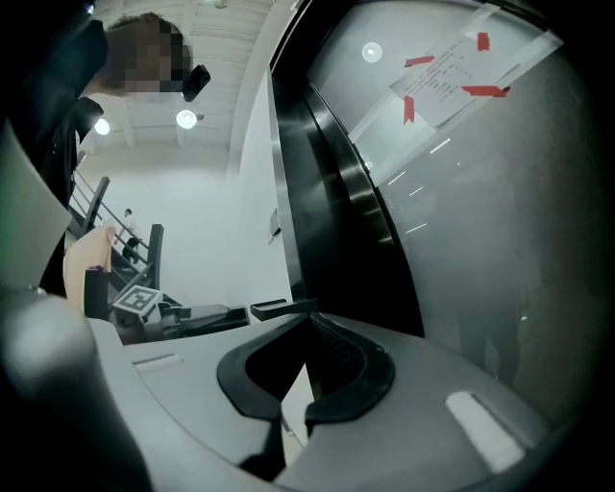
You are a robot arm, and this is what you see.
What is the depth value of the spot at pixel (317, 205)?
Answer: approximately 37.4 centimeters
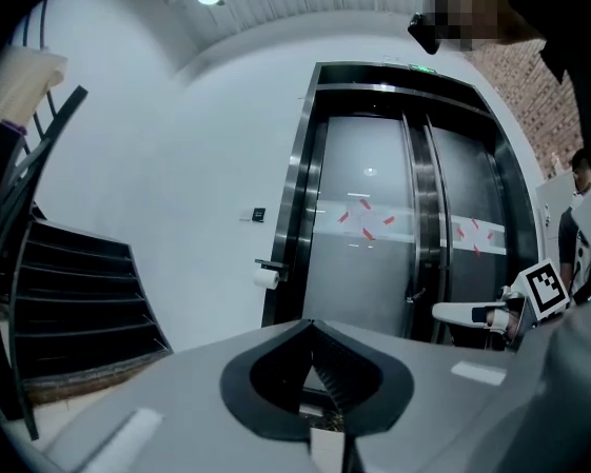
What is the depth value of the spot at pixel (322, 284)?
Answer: approximately 99.7 centimeters
